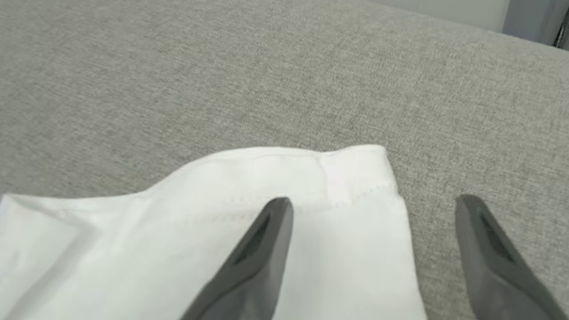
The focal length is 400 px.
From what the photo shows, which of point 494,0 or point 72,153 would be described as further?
point 494,0

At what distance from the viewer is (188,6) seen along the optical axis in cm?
21.2

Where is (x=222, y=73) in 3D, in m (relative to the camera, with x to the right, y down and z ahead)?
(-0.024, -0.035, 0.170)

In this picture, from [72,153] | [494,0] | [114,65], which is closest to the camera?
[72,153]

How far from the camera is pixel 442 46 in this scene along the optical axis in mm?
162

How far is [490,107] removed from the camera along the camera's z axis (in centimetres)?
13.5

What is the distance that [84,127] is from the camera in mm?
165

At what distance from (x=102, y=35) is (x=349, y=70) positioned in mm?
119

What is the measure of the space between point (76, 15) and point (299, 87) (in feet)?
0.436

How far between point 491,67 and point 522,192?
0.201 feet

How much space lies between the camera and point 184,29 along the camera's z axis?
0.650 ft

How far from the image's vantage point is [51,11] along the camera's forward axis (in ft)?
0.766

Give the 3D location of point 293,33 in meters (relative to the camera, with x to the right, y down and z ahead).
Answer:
(0.005, -0.055, 0.181)

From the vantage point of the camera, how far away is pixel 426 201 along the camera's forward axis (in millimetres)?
117

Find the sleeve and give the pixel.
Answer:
(303, 254)

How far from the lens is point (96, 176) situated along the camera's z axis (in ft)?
0.485
